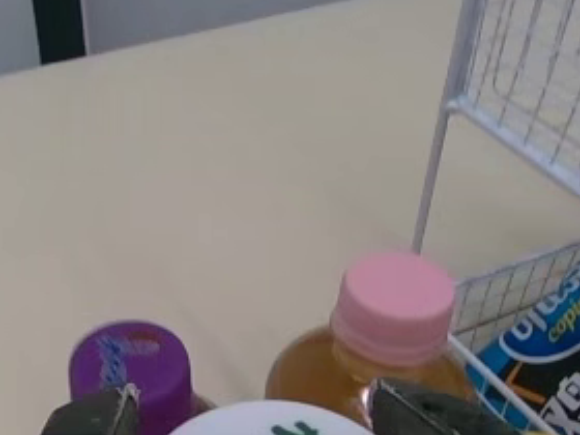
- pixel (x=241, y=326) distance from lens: 416 mm.
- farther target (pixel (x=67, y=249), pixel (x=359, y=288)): Pixel (x=67, y=249).
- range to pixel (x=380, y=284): 211 mm.
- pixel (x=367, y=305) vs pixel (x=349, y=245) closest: Pixel (x=367, y=305).
